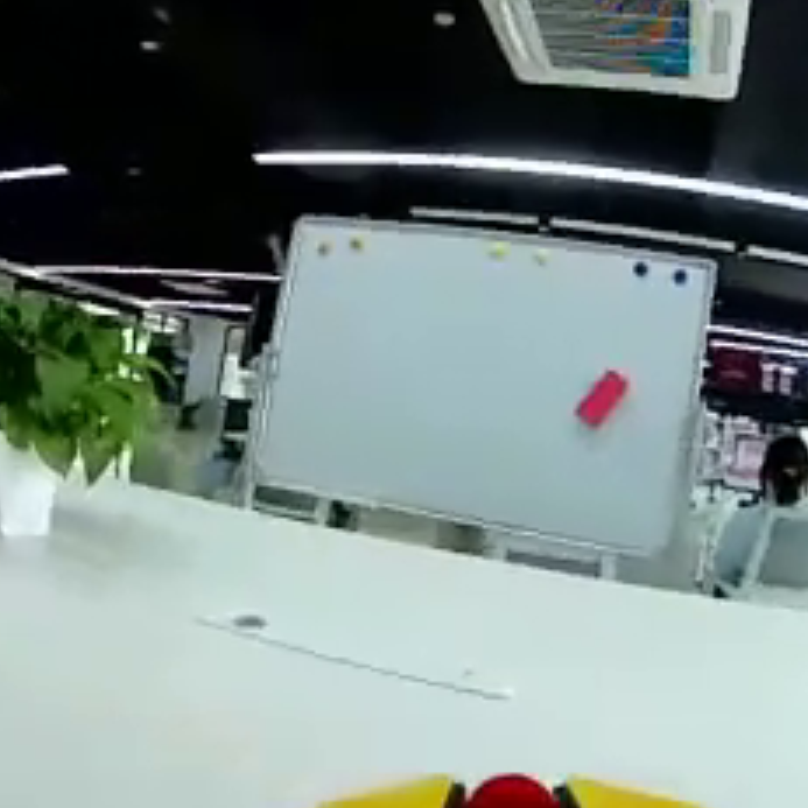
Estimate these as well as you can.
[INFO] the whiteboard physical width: 575 mm
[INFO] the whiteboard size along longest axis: 895 mm
